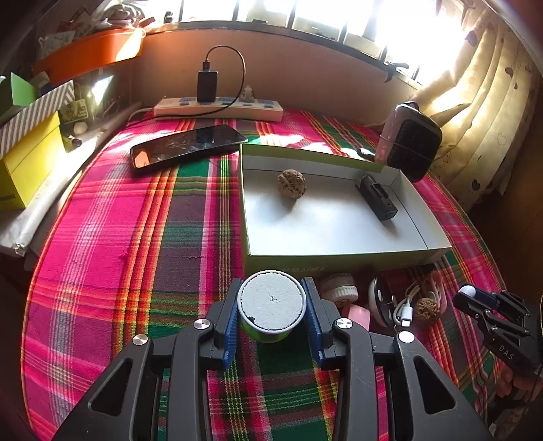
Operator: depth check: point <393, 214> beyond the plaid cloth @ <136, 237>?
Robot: yep
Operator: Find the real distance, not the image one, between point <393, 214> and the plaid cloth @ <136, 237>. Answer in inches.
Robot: 11.1
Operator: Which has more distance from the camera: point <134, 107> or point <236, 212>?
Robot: point <134, 107>
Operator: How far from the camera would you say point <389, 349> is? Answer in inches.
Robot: 2.4
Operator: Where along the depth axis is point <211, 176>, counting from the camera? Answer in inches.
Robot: 8.8
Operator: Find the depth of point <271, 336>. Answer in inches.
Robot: 3.6
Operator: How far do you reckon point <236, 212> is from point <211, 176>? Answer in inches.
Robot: 2.4
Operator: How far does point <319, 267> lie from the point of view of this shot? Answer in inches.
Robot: 5.9
